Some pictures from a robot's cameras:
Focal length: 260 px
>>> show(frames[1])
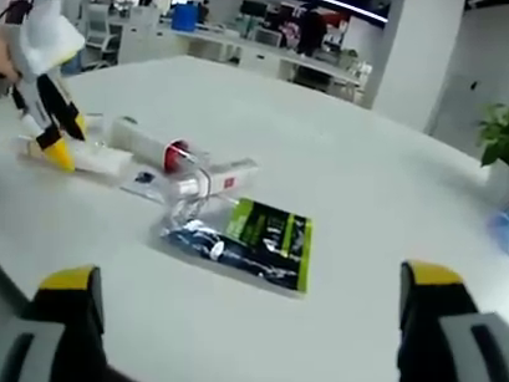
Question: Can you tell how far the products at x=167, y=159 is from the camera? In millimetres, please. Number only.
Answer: 327

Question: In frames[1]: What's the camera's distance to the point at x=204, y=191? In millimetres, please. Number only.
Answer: 304

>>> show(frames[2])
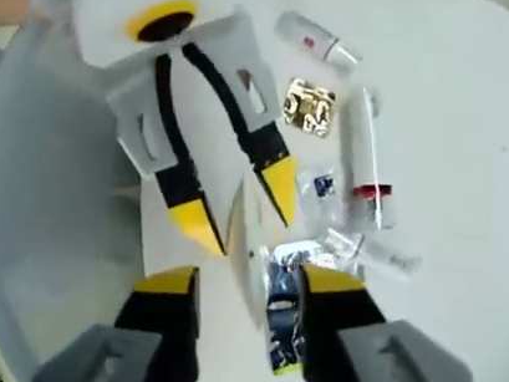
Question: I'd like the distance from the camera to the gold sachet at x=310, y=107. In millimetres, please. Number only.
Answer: 300

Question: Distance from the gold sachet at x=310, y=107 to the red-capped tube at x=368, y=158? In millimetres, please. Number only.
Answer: 95

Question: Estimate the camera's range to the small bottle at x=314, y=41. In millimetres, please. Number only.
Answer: 297

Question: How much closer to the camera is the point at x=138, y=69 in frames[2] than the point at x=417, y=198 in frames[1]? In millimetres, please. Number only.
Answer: 335

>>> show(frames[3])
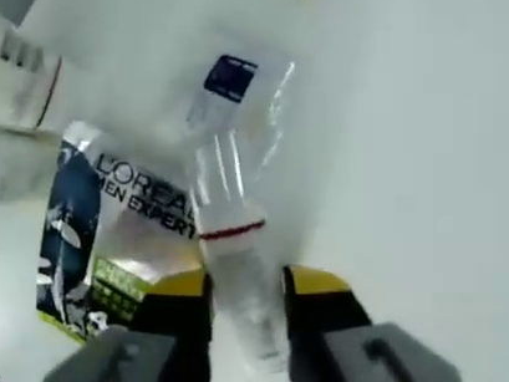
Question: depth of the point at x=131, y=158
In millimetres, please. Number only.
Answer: 125

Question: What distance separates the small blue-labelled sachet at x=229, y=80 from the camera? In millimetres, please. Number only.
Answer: 121

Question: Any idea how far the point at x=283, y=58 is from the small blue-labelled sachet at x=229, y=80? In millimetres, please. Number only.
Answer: 30

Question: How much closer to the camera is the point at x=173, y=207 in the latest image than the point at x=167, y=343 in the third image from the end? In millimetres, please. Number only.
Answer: 39

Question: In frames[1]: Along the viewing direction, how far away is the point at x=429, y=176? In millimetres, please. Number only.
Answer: 577

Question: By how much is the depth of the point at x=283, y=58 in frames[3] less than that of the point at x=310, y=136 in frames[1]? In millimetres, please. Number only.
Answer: 461

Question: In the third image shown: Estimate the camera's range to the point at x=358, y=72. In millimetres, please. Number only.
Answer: 120

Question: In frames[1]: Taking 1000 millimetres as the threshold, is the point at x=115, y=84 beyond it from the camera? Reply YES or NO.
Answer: NO

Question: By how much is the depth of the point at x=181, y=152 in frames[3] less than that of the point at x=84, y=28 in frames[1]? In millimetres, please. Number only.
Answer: 2307

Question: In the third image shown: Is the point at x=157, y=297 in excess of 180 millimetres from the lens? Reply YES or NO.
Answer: NO

